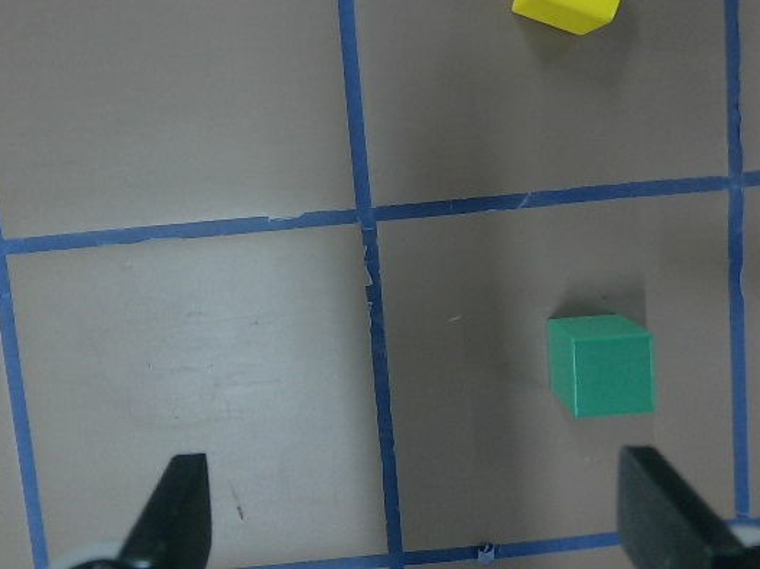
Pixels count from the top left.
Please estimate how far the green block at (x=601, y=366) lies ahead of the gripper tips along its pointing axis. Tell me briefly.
Close to 232 mm.
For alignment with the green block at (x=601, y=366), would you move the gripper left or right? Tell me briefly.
Right for the green block at (x=601, y=366).
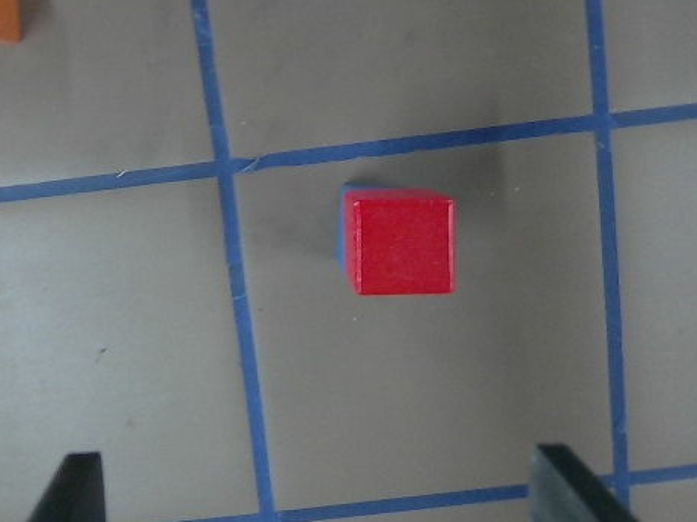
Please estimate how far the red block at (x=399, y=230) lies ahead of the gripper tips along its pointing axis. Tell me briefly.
Close to 191 mm.
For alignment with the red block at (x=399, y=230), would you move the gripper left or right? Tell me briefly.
Right for the red block at (x=399, y=230).
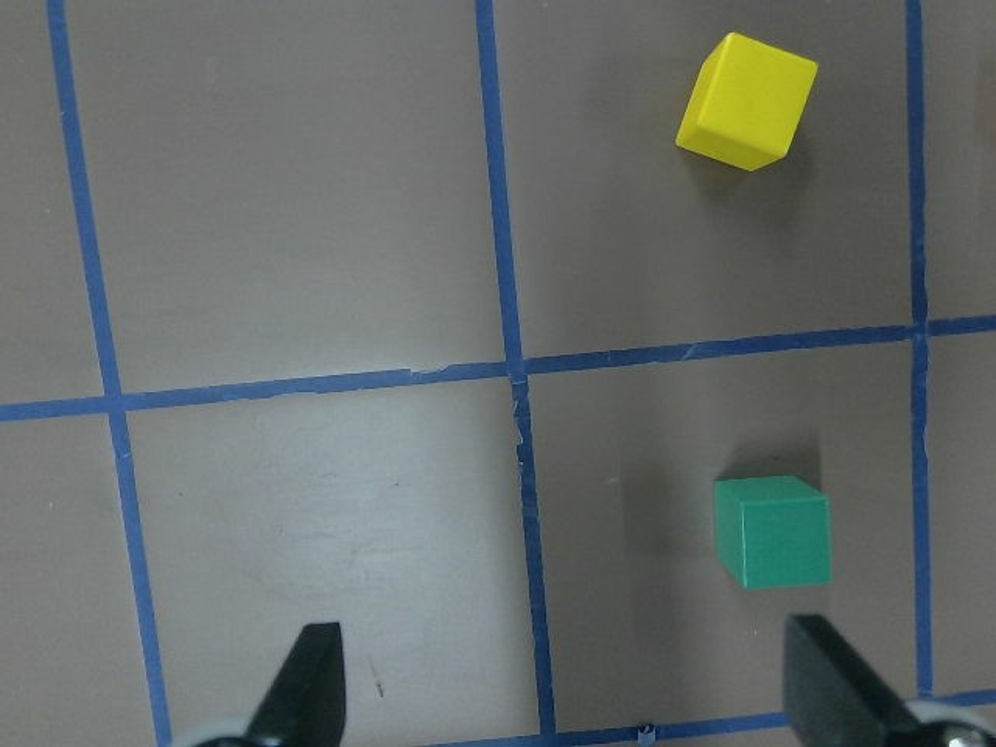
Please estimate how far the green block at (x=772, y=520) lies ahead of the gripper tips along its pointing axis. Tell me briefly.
Close to 227 mm.
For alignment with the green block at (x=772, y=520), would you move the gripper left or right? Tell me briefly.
Right for the green block at (x=772, y=520).
